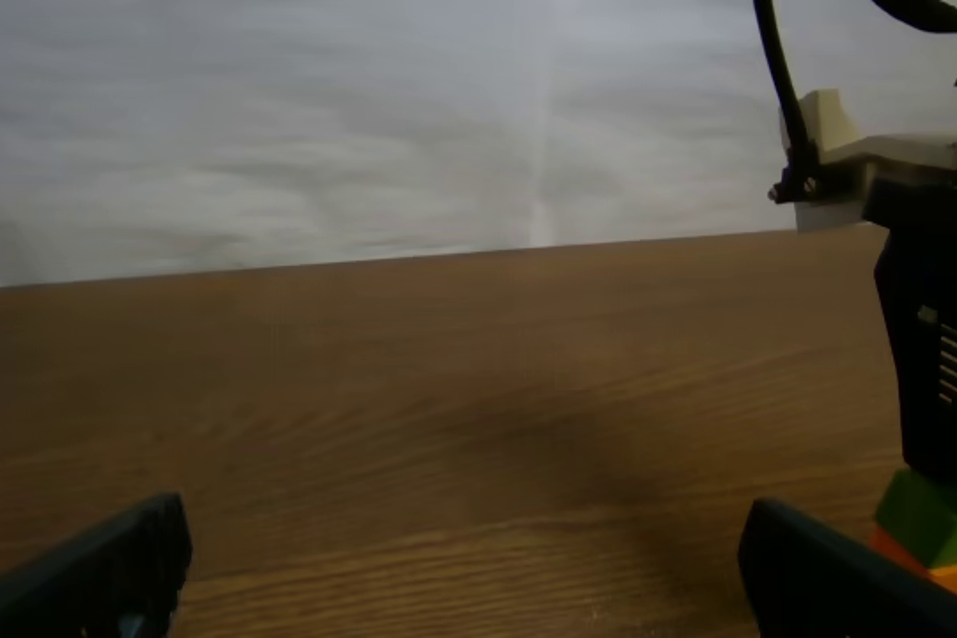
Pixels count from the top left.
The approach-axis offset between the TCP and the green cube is 9.9 cm.
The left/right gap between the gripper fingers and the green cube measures 17.7 cm right.
